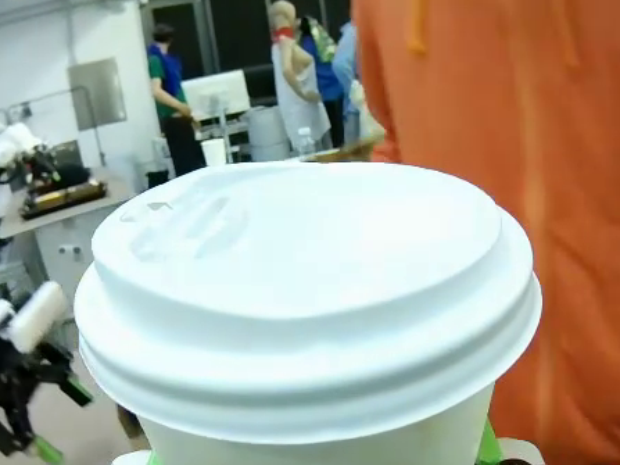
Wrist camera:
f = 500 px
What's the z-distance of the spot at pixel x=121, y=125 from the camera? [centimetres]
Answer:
578.9 centimetres
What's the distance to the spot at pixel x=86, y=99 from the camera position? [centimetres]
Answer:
549.4 centimetres
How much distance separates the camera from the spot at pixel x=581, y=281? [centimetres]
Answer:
29.8 centimetres
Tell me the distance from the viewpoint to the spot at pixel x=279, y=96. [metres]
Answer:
3.115 metres
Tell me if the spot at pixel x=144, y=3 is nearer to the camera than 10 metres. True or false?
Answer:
true
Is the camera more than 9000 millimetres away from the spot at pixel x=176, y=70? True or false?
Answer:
false
